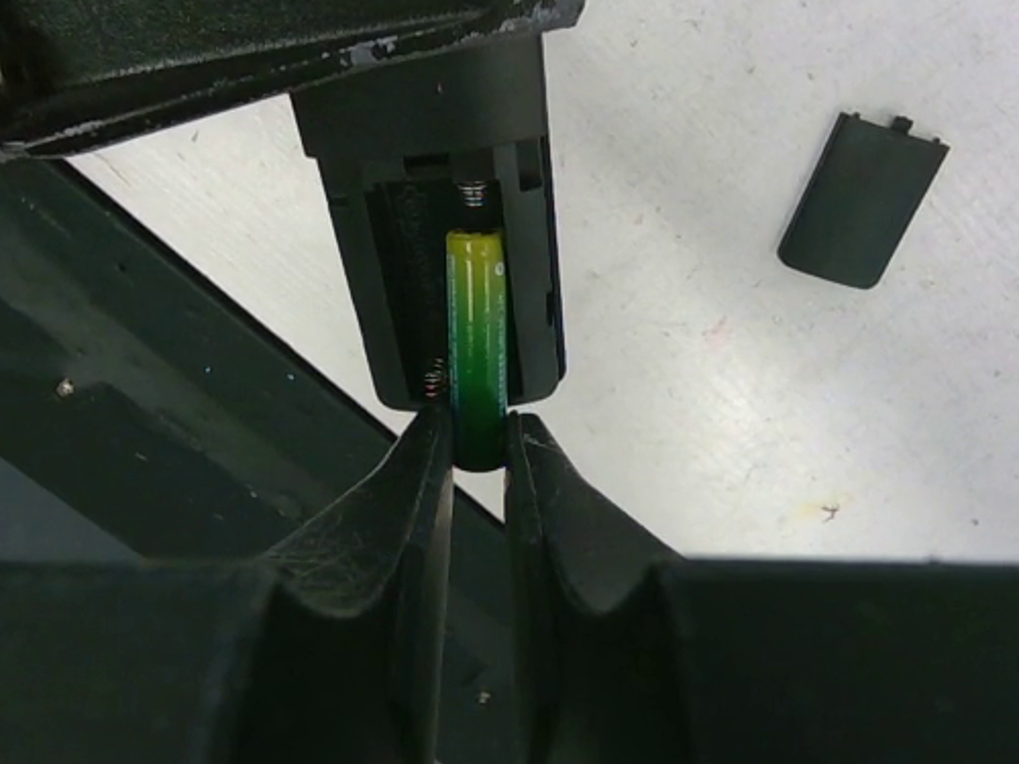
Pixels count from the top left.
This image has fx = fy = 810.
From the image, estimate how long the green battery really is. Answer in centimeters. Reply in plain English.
Measured along its longest side, the green battery is about 4.2 cm.
